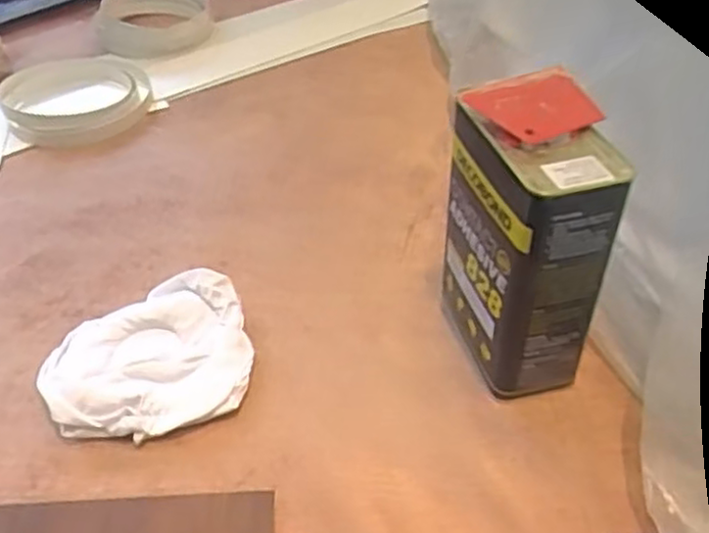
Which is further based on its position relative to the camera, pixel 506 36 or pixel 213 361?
pixel 506 36

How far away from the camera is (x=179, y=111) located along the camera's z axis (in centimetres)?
105.5

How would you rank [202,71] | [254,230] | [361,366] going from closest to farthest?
[361,366] < [254,230] < [202,71]

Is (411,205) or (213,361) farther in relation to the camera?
(411,205)

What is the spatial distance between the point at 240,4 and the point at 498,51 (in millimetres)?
519

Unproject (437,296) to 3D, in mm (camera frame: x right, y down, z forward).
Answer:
(90, 32, 788)

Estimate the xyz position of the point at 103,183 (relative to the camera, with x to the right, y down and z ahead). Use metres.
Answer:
(-0.328, -0.108, 0.948)

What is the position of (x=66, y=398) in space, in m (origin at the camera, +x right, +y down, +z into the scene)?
(-0.262, 0.120, 0.660)

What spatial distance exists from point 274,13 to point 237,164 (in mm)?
453

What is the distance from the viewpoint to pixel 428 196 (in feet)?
2.965

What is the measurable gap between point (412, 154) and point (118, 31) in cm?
55.0

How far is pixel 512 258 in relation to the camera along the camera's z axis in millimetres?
584

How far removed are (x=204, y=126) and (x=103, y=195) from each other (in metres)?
0.174

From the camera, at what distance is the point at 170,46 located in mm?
1200

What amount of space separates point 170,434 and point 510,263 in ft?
1.112

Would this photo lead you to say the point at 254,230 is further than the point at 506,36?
No

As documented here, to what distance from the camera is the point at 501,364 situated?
0.657 m

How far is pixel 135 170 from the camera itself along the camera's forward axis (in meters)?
0.964

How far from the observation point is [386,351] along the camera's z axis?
2.448 feet

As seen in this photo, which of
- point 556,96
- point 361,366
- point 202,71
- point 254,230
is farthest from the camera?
point 202,71

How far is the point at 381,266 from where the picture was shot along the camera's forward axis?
84.0cm

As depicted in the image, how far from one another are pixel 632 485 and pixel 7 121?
930mm

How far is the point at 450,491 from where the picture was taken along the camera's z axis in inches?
24.21
